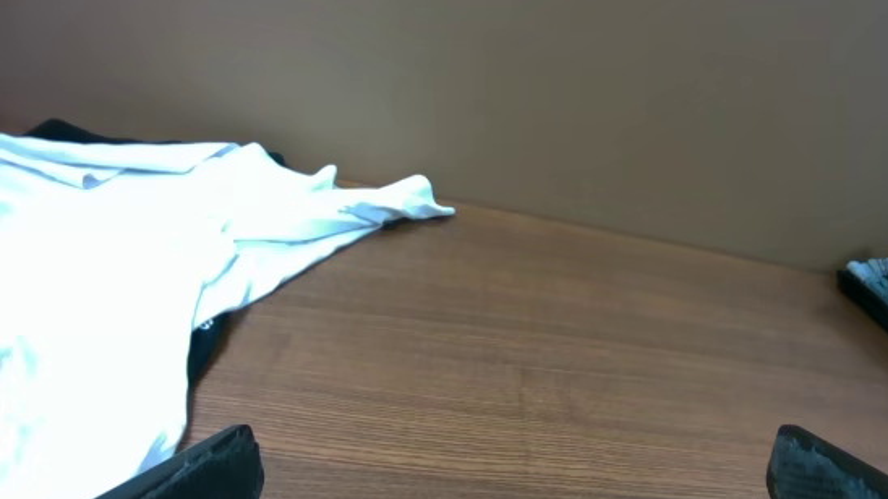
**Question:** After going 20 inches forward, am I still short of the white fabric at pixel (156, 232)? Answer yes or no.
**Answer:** no

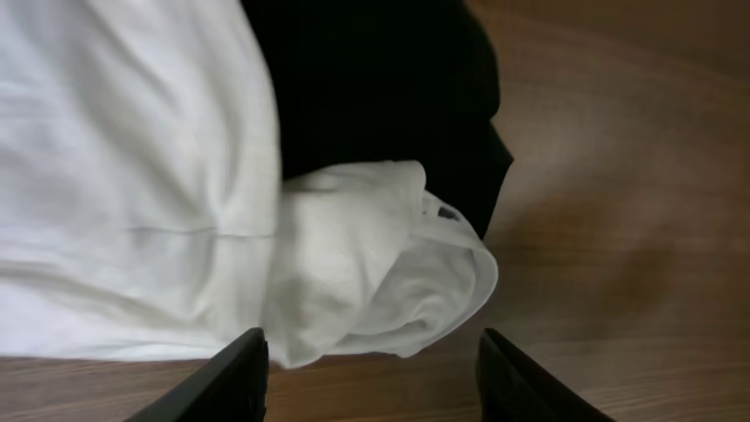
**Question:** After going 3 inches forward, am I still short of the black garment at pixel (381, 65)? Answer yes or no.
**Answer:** yes

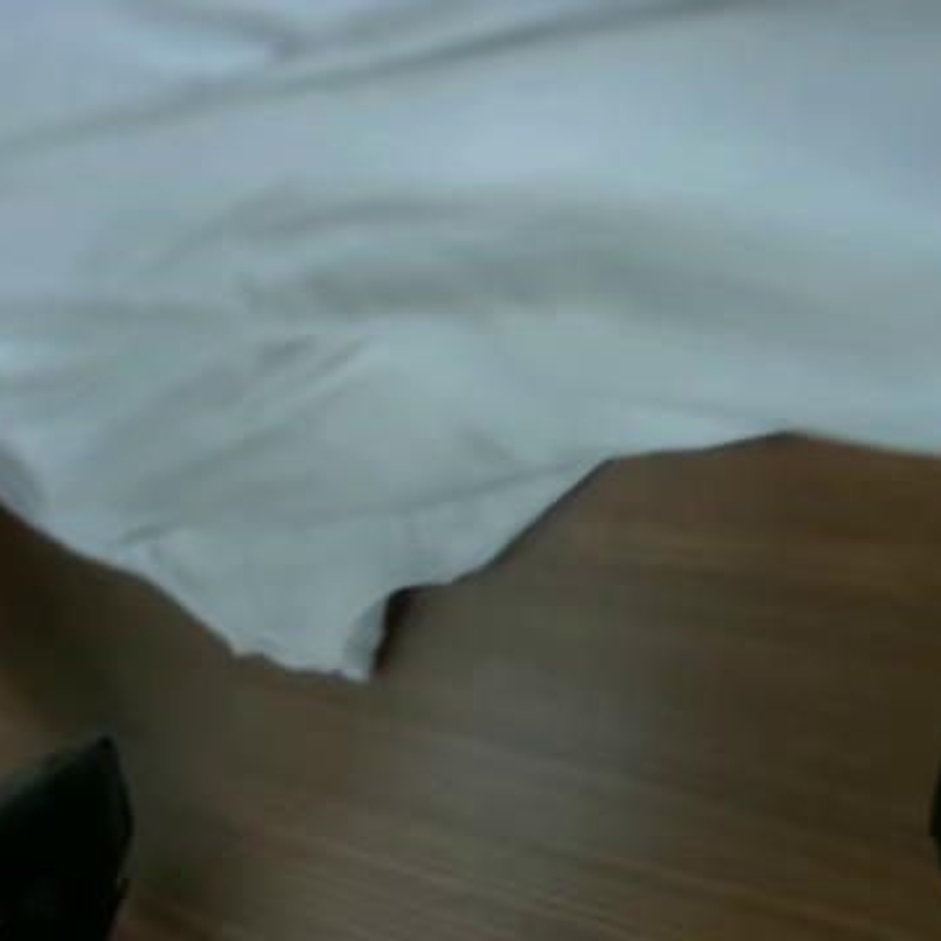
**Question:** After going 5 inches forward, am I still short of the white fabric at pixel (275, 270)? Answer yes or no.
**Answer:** yes

